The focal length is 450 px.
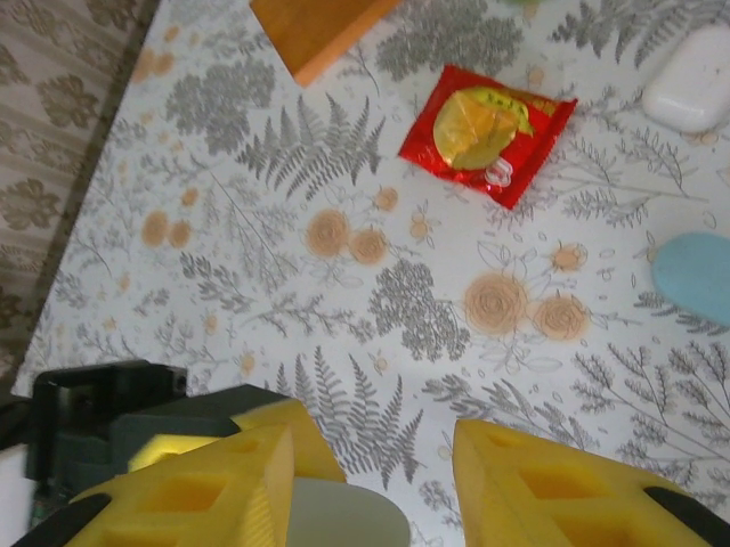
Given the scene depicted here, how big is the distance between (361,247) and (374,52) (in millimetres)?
173

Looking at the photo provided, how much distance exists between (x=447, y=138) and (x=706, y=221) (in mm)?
165

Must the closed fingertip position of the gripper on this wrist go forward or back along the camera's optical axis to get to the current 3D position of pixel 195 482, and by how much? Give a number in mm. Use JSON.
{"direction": "back", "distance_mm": 22}

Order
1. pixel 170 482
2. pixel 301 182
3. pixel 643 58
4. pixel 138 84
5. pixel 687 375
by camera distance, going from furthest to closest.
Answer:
1. pixel 138 84
2. pixel 301 182
3. pixel 643 58
4. pixel 687 375
5. pixel 170 482

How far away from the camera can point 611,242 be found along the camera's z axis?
27.3cm

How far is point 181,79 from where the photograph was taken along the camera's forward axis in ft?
1.629

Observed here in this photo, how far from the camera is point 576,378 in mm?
268

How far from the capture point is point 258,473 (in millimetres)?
69

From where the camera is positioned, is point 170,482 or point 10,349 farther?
point 10,349

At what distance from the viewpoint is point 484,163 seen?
30.1 centimetres

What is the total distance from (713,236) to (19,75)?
2.261 ft

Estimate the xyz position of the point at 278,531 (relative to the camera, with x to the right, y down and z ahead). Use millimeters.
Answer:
(-16, 48, 81)

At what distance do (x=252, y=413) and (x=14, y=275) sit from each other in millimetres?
601

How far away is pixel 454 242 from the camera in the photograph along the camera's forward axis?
0.319 metres

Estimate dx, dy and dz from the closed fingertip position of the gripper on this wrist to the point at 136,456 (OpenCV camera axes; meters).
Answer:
(-0.071, 0.020, 0.040)

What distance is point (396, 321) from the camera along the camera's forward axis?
327 mm

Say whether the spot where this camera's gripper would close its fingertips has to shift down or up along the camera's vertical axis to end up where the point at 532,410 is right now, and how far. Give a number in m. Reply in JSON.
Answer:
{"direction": "down", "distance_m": 0.050}

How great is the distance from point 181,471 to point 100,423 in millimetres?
95

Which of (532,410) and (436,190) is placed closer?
(532,410)

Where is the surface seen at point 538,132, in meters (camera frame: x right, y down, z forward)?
(0.112, -0.092, 0.291)

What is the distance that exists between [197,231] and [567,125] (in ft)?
1.110

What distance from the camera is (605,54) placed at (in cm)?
29.5

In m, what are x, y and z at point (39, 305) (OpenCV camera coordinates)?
(-0.450, 0.045, 0.603)

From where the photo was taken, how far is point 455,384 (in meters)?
0.300

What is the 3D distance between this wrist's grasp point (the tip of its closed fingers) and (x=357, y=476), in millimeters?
251

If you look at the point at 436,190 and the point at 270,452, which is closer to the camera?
the point at 270,452

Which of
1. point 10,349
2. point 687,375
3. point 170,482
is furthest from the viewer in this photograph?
point 10,349
